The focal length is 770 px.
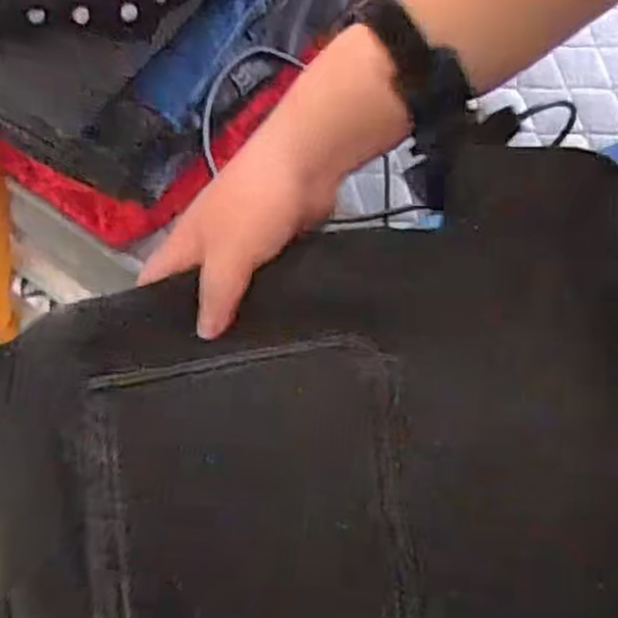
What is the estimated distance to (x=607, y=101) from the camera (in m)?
0.623

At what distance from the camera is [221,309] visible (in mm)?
417

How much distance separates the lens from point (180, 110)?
494 millimetres

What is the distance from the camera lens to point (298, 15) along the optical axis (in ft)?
1.793

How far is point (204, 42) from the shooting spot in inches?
19.46

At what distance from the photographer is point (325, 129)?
382 millimetres

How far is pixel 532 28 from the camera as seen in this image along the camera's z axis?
0.404 meters

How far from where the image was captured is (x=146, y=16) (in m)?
0.424

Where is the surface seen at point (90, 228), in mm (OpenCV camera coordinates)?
(-173, -67, 626)

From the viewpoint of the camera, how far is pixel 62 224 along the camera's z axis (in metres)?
0.627

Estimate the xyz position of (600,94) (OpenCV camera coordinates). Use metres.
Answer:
(0.249, -0.183, 0.625)
